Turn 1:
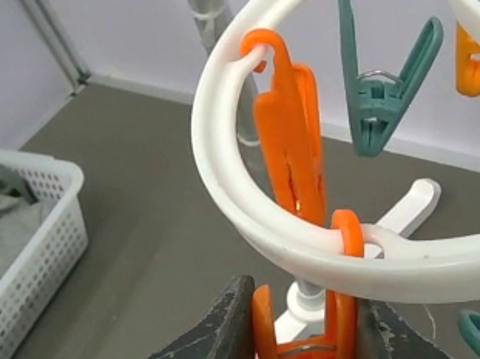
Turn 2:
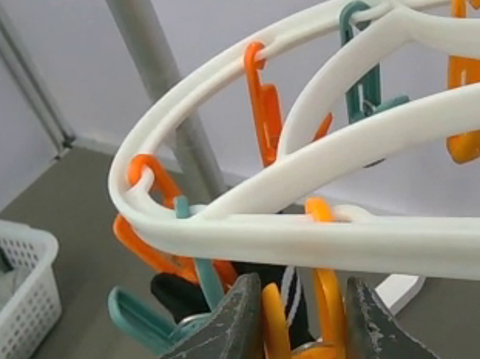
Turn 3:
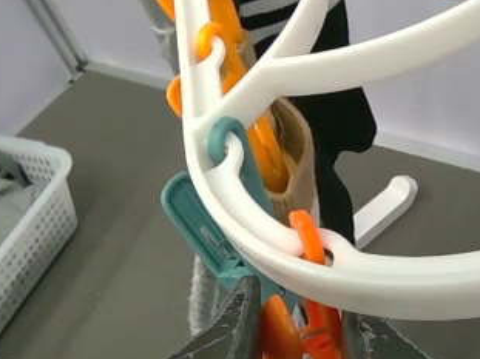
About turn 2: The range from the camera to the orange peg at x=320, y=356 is 14.6 centimeters.
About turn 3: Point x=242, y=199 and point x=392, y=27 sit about 56.9 centimeters from each other.
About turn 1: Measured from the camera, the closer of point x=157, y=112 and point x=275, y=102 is point x=275, y=102.
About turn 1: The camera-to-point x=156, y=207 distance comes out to 78.0 centimeters.
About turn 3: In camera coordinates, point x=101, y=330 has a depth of 69.1 centimeters.
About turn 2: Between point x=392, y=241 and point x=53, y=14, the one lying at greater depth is point x=53, y=14.
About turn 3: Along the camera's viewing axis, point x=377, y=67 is 14.3 centimeters out.
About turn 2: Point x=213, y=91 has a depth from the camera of 23.4 centimeters.
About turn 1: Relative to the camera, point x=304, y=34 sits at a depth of 72.3 centimeters.
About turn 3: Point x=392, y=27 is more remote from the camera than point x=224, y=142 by 50.2 centimeters.
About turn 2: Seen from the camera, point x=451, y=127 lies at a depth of 13.1 centimeters.
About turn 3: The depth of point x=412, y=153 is 73.5 centimeters.
